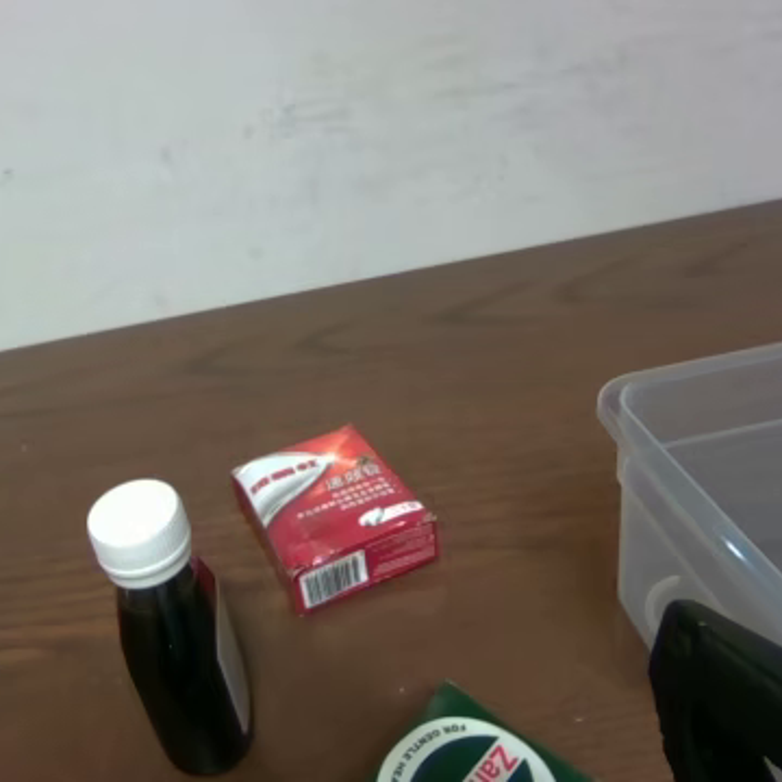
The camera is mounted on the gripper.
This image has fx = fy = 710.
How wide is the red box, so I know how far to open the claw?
0.067 m
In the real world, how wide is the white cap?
0.029 m
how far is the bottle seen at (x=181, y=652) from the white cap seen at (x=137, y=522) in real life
0.048 m
